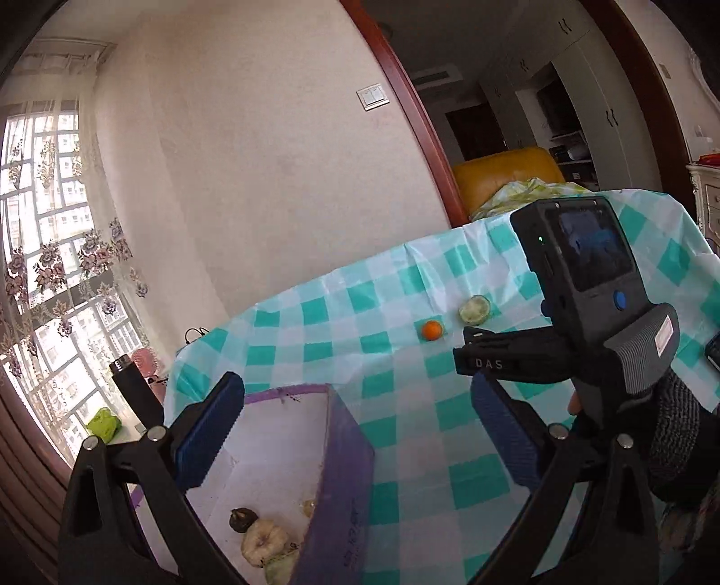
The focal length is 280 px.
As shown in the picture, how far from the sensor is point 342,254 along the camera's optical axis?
983mm

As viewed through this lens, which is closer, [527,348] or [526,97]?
[527,348]

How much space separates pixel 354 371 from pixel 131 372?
0.44 meters

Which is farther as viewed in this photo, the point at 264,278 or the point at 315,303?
the point at 264,278

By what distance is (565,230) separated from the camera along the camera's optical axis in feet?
0.39

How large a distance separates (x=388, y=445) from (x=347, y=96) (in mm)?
986

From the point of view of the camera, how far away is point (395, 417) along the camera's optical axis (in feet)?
1.18

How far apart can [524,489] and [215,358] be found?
0.50m

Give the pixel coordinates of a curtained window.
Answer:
(45, 270)

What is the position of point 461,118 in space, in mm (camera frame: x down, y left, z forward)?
(-2946, -1690, 3683)

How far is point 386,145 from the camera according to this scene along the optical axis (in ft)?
2.69

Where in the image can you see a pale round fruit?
(263, 540)

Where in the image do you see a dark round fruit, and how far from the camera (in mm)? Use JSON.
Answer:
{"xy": [243, 520], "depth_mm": 230}

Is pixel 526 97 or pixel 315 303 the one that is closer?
pixel 315 303

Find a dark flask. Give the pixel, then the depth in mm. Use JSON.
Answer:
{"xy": [135, 392], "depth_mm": 381}

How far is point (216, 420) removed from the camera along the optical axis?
0.270 feet

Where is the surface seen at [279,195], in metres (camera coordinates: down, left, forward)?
(-0.368, 0.288, 0.936)

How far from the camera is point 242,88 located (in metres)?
0.79

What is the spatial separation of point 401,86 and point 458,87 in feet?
12.90

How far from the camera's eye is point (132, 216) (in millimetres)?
789

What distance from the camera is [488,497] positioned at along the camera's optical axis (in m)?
0.19
